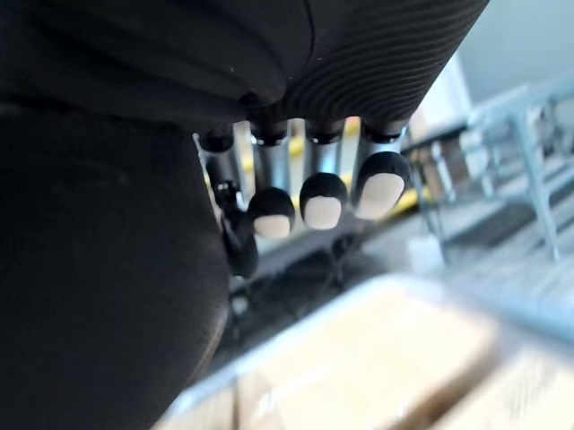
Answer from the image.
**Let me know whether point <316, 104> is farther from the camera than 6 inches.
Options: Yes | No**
No

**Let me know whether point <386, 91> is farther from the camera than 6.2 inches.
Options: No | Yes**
No

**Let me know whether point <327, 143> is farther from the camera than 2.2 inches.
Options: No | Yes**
Yes

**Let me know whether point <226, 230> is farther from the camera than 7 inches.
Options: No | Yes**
No

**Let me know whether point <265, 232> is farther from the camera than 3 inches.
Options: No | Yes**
Yes

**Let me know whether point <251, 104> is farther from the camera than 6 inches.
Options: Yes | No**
No

